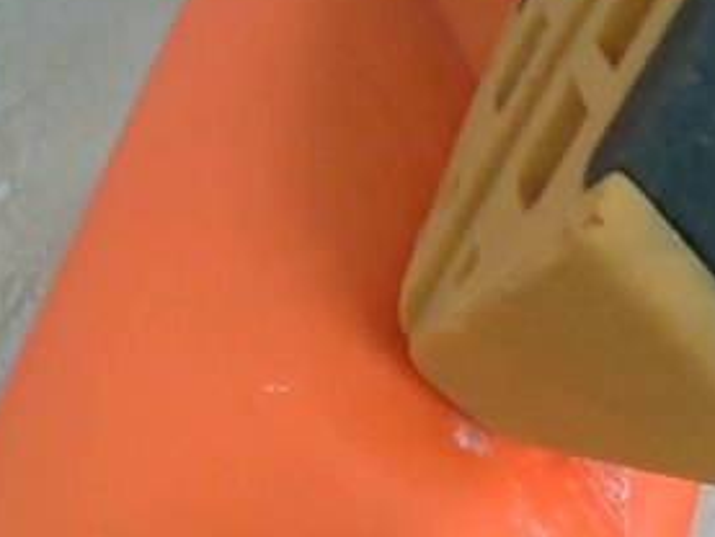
Input: Depth to the point at (x=202, y=298), please.
[A] 28.5 cm [B] 10.1 cm [C] 17.0 cm [D] 47.8 cm
Output: B
Input: Distance from camera: which is greater, the point at (x=145, y=367) or the point at (x=63, y=24)?
[A] the point at (x=63, y=24) [B] the point at (x=145, y=367)
Output: A
Input: how far away is the point at (x=409, y=308) from the camera in this shot
[A] 9.7 cm [B] 2.0 cm [C] 3.3 cm [D] 5.7 cm
Output: A
